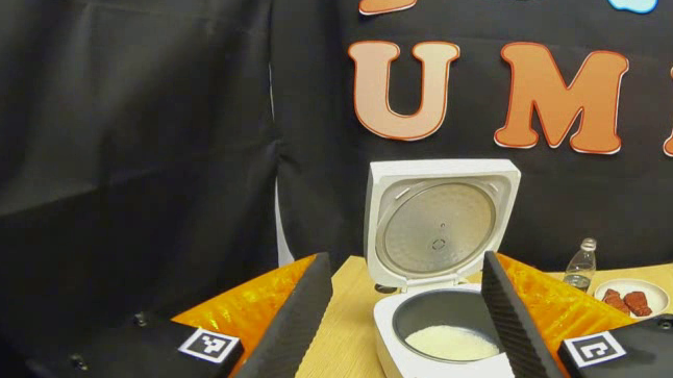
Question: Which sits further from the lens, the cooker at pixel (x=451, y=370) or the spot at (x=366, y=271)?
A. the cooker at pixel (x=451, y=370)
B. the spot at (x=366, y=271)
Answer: B.

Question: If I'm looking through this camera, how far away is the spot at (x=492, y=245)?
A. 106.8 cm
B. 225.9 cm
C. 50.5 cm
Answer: C.

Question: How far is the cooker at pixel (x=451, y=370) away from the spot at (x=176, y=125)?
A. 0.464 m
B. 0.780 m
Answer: B.

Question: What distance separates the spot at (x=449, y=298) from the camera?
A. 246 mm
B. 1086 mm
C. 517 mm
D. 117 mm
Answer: C.

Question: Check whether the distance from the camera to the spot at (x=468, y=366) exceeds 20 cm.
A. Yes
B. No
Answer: A.

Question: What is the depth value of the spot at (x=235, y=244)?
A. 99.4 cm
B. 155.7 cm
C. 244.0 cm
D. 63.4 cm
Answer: A.

